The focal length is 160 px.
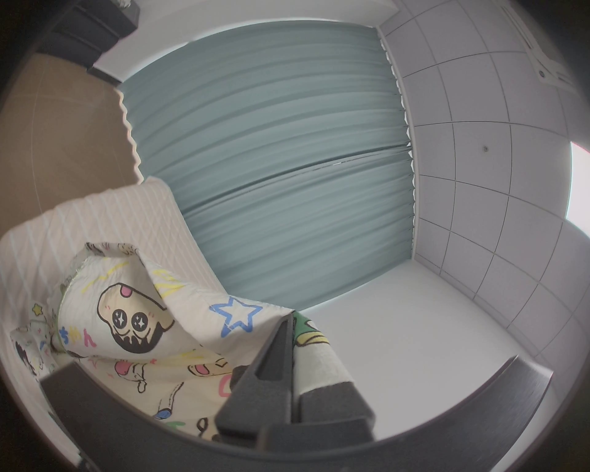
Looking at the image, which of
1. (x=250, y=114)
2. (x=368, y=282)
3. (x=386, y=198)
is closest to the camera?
(x=250, y=114)

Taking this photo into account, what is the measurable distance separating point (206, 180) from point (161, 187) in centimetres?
41.7

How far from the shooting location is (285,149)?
1.270 m

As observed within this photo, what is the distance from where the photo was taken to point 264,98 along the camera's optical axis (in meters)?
1.067

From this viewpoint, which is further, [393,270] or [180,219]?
[393,270]

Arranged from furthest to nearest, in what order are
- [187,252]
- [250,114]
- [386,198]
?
[386,198], [250,114], [187,252]

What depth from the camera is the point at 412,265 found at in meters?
2.114

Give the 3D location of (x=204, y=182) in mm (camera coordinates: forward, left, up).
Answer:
(1216, 767, 456)

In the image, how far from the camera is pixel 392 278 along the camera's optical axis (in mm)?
2056

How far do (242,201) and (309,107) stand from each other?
103.8cm

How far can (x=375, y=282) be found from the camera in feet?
6.970

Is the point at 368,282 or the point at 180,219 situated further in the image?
the point at 368,282

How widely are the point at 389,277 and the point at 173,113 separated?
3.170 metres

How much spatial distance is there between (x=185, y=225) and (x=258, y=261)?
0.795m

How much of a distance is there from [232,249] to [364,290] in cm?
180.3

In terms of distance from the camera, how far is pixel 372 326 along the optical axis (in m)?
1.566

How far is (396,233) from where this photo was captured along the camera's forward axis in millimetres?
1946

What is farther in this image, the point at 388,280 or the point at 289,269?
the point at 388,280

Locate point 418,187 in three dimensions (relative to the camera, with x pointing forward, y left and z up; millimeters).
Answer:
(1705, -1615, 627)

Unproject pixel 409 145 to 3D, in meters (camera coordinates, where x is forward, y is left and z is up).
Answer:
(1.515, -1.409, 1.097)

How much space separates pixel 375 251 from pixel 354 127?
1497 mm

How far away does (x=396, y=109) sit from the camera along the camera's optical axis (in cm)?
131.2

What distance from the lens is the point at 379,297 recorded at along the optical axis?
187.4 cm
